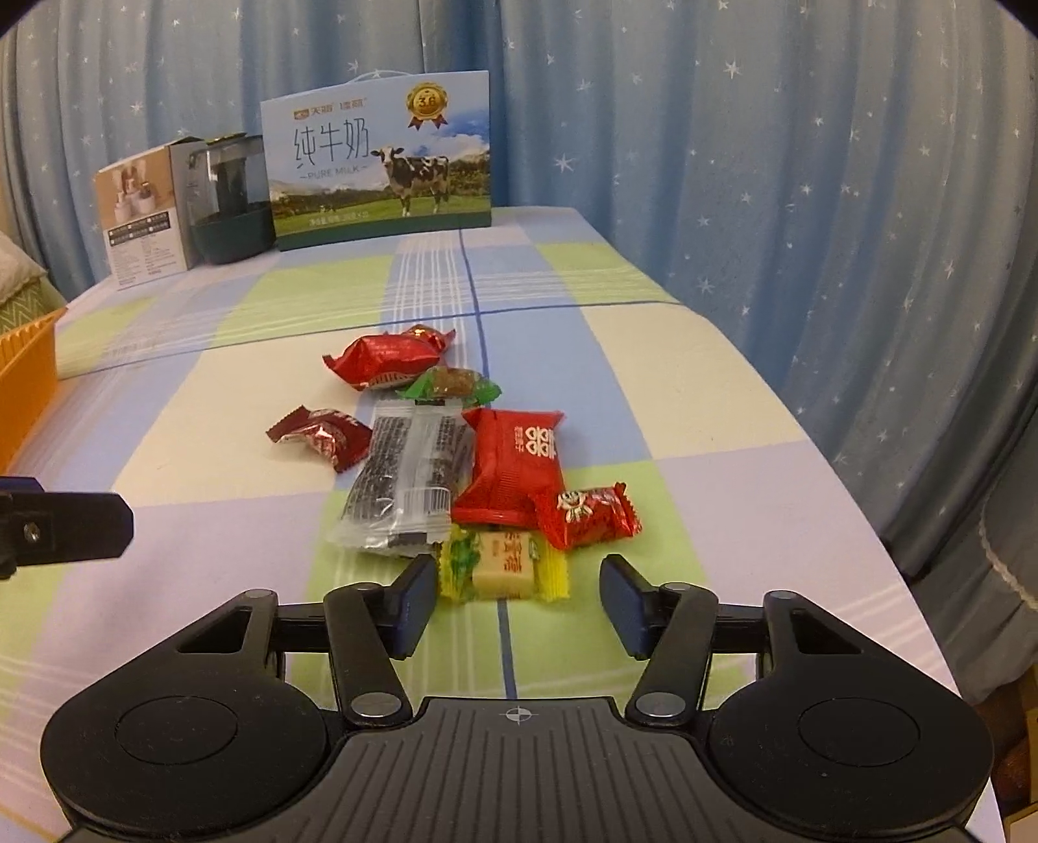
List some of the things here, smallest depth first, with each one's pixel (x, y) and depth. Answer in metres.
1. yellow candy packet: [472, 564]; 0.165 m
2. red snack packet: [568, 520]; 0.172 m
3. clear plastic snack packet: [400, 502]; 0.174 m
4. red snack packet: [516, 460]; 0.193 m
5. red snack packet: [338, 436]; 0.220 m
6. green wrapped candy: [438, 382]; 0.229 m
7. red snack packet: [383, 360]; 0.244 m
8. brown cardboard box: [143, 198]; 0.428 m

